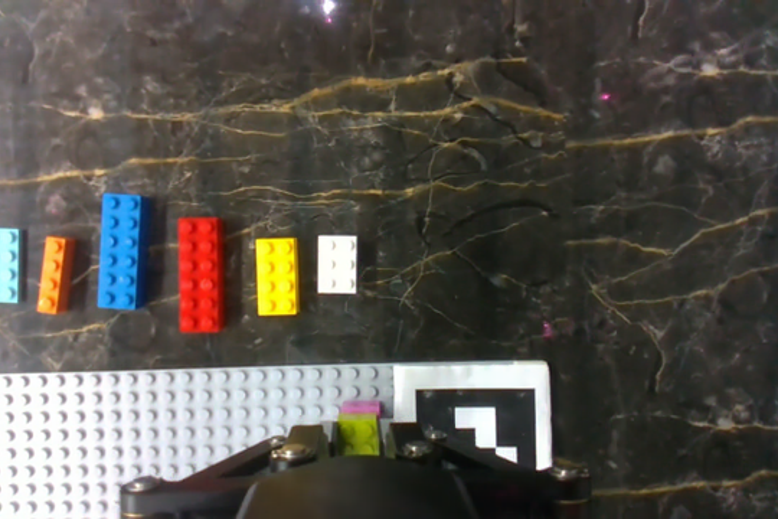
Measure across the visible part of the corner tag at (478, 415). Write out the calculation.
Real size ≈ 6.5 cm
Edge pixels: (395, 415), (549, 415)
Apparent size = 549 - 395 = 154 px
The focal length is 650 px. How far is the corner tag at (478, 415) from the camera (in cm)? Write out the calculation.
Distance = focal length · real size / apparent size = 650 · 6.5 / 154 = 27.4 cm
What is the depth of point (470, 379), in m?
0.275
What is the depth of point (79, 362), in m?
0.283
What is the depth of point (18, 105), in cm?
28.1
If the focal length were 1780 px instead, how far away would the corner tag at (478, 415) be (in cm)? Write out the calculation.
Distance = focal length · real size / apparent size = 1780 · 6.5 / 154 = 75.1 cm
